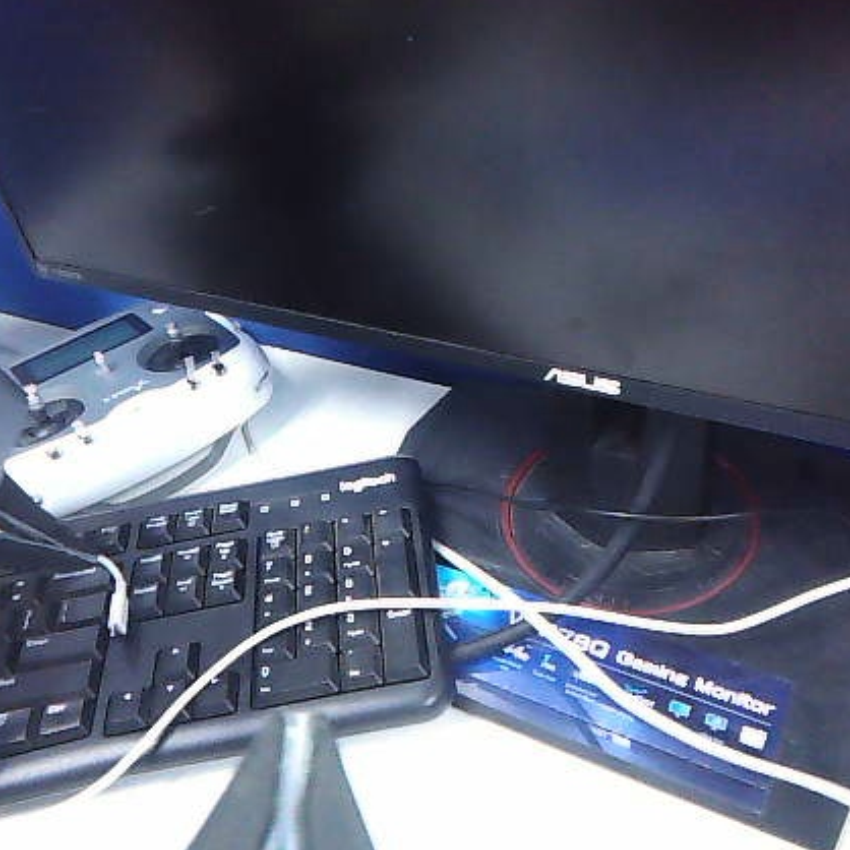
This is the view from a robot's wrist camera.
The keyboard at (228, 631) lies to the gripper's left.
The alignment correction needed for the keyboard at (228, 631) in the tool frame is 66 mm left and 244 mm down.
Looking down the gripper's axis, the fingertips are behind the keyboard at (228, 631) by 233 mm.
